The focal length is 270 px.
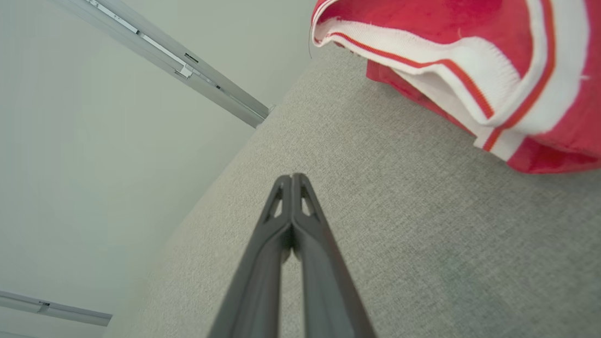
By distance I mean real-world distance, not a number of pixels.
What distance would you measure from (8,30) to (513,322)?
811 mm

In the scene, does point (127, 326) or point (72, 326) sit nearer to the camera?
point (127, 326)

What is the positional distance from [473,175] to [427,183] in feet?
0.079

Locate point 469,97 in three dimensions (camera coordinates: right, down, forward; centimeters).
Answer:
(6.7, -2.9, 11.0)

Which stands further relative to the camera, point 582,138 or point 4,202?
point 4,202

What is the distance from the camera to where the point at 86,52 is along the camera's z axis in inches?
20.14

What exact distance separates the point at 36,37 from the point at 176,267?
540mm

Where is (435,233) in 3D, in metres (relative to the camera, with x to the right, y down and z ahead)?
(0.074, 0.035, 0.151)

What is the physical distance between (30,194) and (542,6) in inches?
37.39

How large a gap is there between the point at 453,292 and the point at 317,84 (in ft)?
0.818

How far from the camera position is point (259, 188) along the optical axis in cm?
29.8

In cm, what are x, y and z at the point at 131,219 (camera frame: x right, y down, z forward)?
(-49.0, 15.0, 75.2)

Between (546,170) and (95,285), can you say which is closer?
(546,170)

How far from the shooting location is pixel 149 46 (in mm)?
540

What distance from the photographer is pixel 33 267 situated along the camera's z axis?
73.8 centimetres

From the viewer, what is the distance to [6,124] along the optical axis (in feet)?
1.742

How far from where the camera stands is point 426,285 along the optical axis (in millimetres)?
144

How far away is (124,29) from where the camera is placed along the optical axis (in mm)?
510

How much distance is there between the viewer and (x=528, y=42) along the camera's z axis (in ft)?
0.346

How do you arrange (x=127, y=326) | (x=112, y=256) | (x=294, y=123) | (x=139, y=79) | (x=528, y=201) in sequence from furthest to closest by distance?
1. (x=112, y=256)
2. (x=139, y=79)
3. (x=127, y=326)
4. (x=294, y=123)
5. (x=528, y=201)

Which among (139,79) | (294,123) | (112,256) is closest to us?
(294,123)

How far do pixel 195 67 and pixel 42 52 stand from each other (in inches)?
11.92

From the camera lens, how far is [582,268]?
0.108m
